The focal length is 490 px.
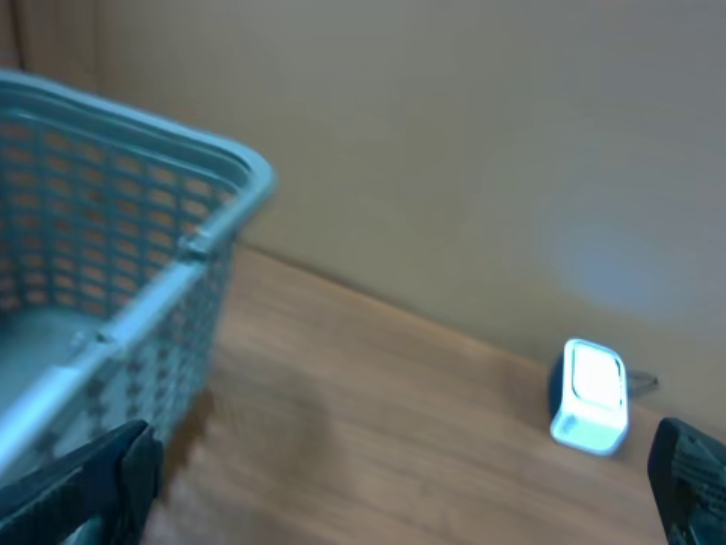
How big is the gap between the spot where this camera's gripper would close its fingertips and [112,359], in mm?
199

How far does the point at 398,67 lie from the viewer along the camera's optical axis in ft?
2.026

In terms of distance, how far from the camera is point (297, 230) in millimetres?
791

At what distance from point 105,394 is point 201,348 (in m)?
0.176

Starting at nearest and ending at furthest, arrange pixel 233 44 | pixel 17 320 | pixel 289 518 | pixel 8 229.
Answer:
1. pixel 289 518
2. pixel 8 229
3. pixel 17 320
4. pixel 233 44

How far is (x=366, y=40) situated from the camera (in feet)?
2.018

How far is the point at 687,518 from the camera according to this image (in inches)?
3.09

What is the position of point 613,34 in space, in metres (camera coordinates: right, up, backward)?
(0.278, 0.265, -0.519)

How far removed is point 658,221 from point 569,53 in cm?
24.3

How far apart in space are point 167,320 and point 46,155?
27.3 cm

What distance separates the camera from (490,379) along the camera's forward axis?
69.5cm

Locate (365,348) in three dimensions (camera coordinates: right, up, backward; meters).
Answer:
(0.005, -0.107, -0.691)

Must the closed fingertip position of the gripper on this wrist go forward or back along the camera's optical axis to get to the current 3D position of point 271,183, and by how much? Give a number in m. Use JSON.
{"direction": "forward", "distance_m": 0.321}

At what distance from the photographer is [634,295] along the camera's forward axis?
2.161 feet

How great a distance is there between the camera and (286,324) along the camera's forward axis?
0.694 meters

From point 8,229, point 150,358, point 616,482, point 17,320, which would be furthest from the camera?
point 616,482

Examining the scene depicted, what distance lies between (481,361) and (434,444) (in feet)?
0.601

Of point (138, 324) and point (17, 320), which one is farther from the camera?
point (17, 320)

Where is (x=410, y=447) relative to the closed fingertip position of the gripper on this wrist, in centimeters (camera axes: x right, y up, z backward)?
(4.9, -17.1, -47.7)

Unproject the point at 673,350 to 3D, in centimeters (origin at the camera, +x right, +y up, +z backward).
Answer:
(45.6, -11.5, -67.8)

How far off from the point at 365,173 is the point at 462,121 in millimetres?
157

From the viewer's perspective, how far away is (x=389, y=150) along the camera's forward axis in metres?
0.676

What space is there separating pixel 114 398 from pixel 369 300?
501mm

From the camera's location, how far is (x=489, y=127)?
616 millimetres

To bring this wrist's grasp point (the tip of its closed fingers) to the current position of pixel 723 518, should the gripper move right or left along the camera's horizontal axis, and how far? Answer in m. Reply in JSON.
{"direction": "right", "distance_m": 0.048}

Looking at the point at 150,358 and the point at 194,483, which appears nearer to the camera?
the point at 150,358

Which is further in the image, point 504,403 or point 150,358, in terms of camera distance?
point 504,403
